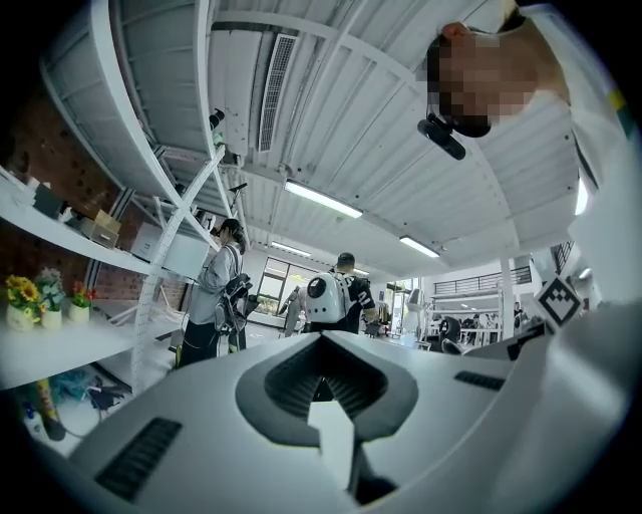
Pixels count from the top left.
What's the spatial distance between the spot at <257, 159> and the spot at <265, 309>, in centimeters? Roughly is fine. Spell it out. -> Four hundred thirty-seven centimetres
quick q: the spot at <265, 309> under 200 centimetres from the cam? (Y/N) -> N
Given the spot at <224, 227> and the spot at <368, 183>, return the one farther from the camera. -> The spot at <368, 183>
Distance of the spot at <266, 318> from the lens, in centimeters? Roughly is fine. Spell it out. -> Four hundred sixty-six centimetres
